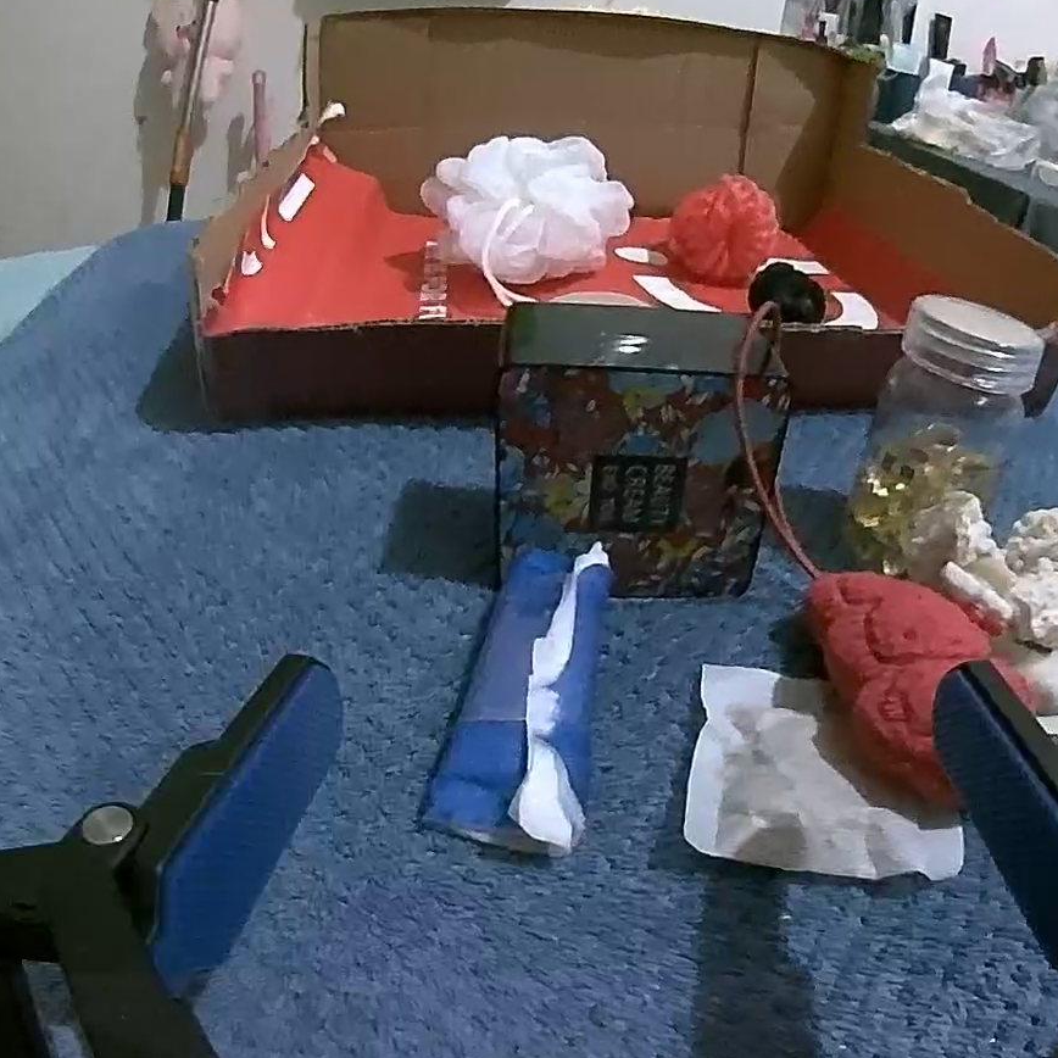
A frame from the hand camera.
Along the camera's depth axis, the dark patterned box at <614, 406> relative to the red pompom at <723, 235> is closer.
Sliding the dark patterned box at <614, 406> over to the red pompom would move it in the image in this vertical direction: up.
